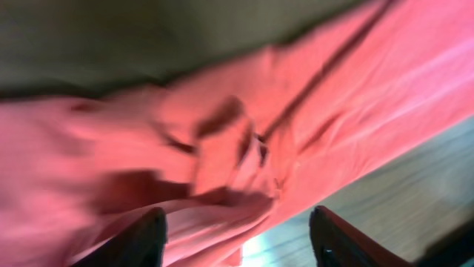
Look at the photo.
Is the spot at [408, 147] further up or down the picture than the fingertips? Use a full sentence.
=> The spot at [408, 147] is further up in the picture.
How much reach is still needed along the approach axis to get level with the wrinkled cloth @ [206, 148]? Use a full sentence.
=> In the pointing direction, the distance still to close between the jaws and the wrinkled cloth @ [206, 148] is 10.5cm.
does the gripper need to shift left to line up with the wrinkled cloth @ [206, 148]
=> Yes.
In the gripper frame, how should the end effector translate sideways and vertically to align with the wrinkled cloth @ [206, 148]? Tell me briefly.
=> Go 2.7cm to the left and 2.8cm down.
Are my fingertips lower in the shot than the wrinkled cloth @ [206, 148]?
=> Yes.
